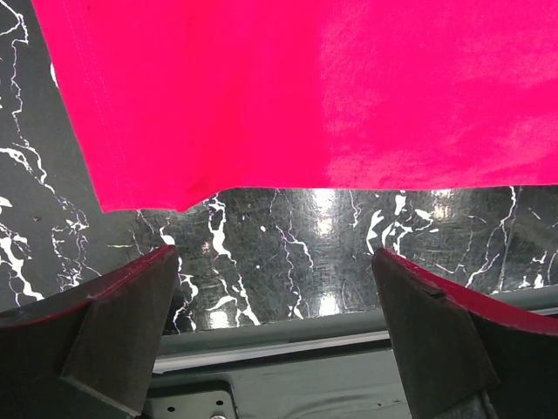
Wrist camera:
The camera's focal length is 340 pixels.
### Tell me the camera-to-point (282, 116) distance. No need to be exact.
20 cm from the camera.

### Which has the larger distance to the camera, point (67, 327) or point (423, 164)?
That would be point (423, 164).

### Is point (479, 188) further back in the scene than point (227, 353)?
nope

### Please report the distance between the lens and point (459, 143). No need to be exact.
About 21 cm.

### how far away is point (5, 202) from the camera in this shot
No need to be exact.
21 cm.

